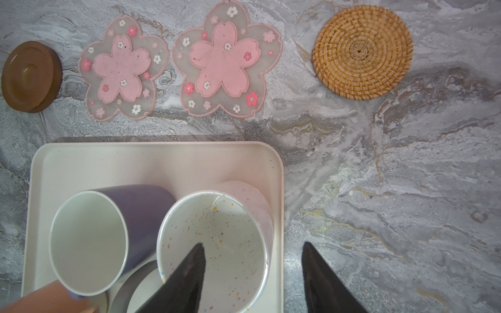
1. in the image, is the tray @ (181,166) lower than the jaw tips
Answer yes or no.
No
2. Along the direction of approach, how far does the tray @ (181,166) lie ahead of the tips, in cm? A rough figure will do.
15 centimeters
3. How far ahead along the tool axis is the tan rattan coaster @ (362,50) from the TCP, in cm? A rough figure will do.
17 centimeters
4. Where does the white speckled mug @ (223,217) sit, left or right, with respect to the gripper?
Left
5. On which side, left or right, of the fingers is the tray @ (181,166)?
Left
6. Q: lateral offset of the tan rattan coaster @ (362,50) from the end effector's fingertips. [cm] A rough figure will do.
Right: 13 centimeters
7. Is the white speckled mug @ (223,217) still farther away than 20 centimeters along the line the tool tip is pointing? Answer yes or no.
No
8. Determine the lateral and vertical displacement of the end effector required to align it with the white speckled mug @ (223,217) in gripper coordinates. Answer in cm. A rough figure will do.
Left: 3 centimeters; down: 8 centimeters
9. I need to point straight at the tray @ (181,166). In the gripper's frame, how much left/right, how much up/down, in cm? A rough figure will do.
Left: 9 centimeters; down: 4 centimeters
